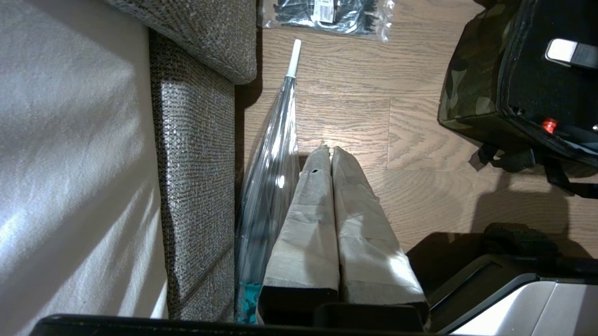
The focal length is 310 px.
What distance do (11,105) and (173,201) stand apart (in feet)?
0.508

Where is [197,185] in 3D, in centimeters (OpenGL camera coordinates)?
(-10.2, -1.8, -30.8)

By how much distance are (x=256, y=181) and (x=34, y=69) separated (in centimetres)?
41.3

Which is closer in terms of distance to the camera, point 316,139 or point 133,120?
point 133,120

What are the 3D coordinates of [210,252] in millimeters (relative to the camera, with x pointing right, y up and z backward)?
(-103, -99, -354)

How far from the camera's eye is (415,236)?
57.5cm

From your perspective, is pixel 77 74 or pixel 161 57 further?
pixel 161 57

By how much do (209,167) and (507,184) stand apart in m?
0.536

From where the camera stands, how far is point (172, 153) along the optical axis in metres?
0.266

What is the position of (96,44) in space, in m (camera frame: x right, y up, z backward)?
(-0.114, 0.070, -0.173)

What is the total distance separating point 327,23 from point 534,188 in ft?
1.601

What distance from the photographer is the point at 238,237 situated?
53.1cm

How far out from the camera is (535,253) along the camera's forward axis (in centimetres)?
45.0

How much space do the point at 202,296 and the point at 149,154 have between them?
0.179m

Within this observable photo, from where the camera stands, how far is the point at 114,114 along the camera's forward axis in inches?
7.47

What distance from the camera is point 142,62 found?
22.9 centimetres

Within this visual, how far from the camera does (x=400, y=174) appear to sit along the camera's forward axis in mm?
568

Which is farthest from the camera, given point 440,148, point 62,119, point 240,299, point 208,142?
point 440,148

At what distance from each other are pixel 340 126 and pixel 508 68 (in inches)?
10.45

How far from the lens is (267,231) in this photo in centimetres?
52.4

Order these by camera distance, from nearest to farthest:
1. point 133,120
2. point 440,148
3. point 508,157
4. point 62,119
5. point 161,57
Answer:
point 62,119 → point 133,120 → point 161,57 → point 508,157 → point 440,148

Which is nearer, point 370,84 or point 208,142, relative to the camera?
point 208,142

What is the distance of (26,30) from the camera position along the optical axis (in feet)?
0.431
